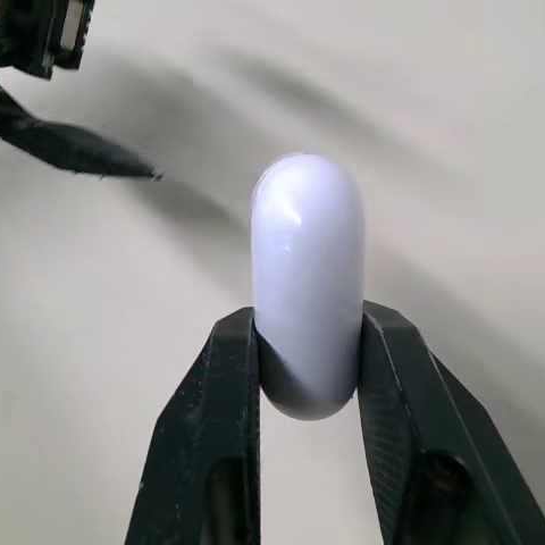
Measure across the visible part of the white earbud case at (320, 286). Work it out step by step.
True size: about 2.0 cm
Edges: (252, 286), (362, 286)
Size in the image = 362 - 252 = 110 px
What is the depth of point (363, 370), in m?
0.08
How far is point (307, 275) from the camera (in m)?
0.07
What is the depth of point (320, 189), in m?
0.07
